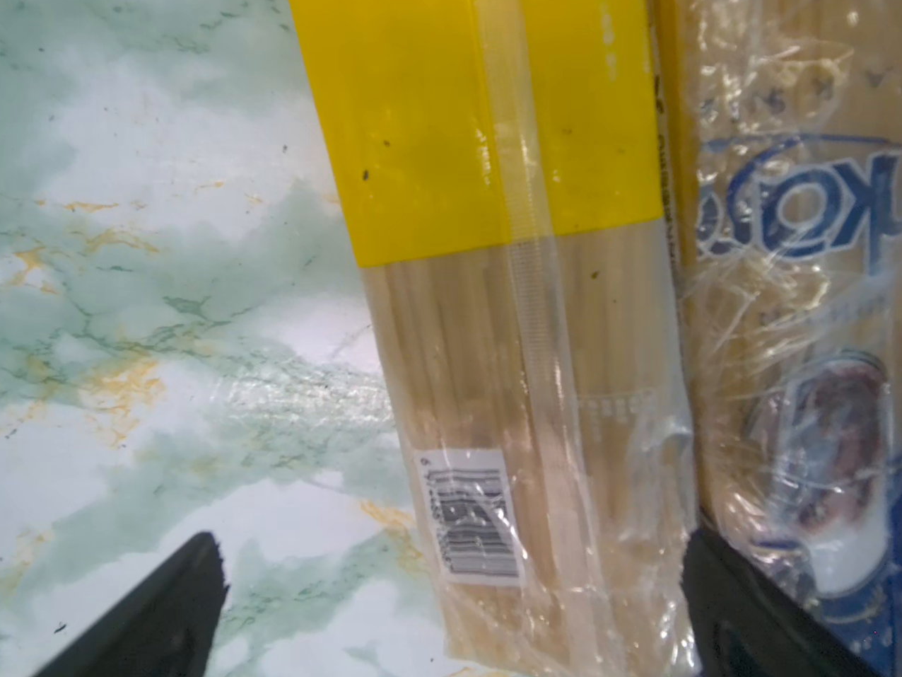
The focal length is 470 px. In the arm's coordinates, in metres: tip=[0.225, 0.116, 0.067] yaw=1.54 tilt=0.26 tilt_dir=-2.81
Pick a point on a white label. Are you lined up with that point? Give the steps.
White label: pixel (466, 487)
Where the gripper would land: (450, 483)
Error right in the image ≈ 0.004 m
Error up in the image ≈ 0.000 m
Image right, in the arm's axes = (cos(yaw), sin(yaw)) = (cos(1.54), sin(1.54)) = (0.031, 1.000)
Image up, in the arm's axes = (-sin(yaw), cos(yaw)) = (-1.000, 0.031)
Move = error right × image right + error up × image up = 0.004 × (0.031, 1.000) + 0.000 × (-1.000, 0.031) = (0.000, 0.004) m
Target = tip + move = (0.225, 0.116) + (0.000, 0.004) = (0.225, 0.120) m
Distance to move = √(0.000² + 0.004²) = 0.004 m
Lined up (within 0.02 m)? 0.004 < 0.02, so yes
